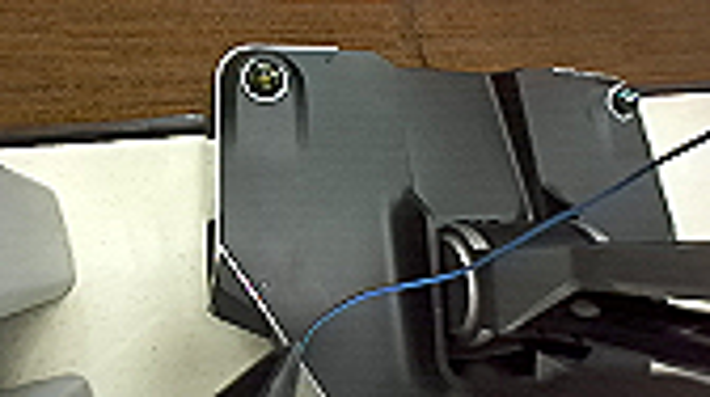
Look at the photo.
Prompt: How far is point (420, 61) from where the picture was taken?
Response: Around 82.9 cm.

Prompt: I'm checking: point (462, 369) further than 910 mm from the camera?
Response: No.

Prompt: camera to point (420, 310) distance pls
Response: Looks like 41.7 cm.

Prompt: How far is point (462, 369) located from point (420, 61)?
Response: 64.7 cm or so.

